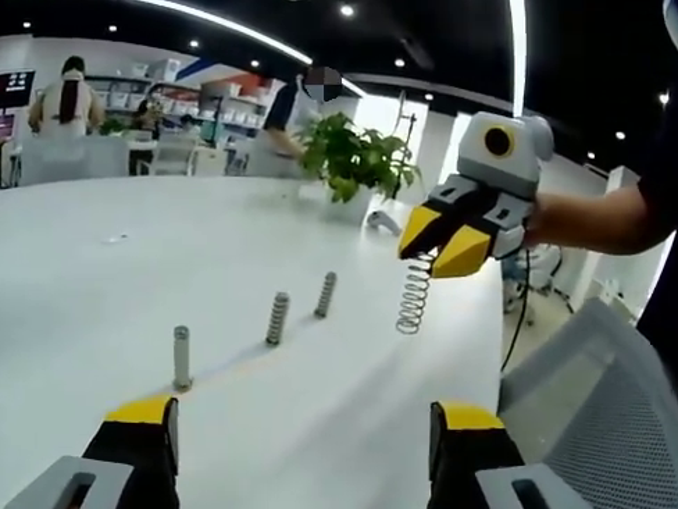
The range from the camera to the point at (139,56) is 3.17 m.
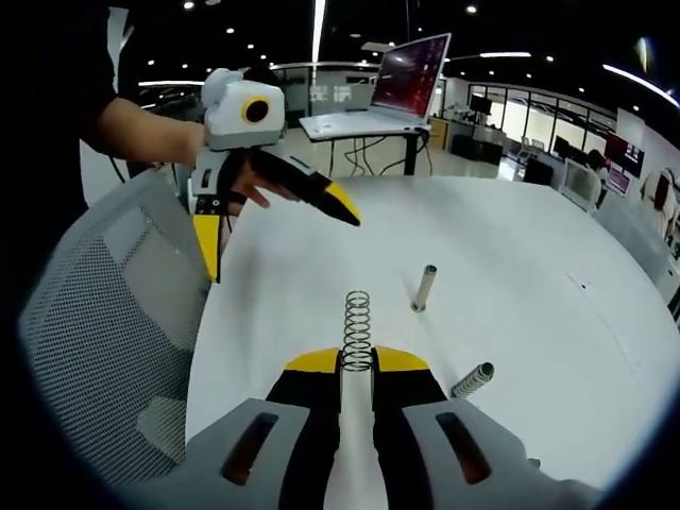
The range from the camera to the point at (510,164) is 4.06 m.
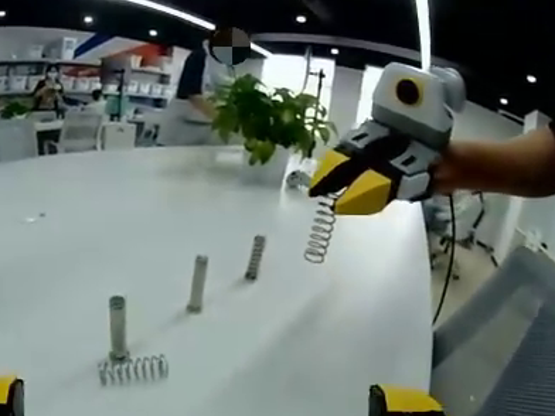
The range from the camera to the point at (149,200) is 0.57 m.
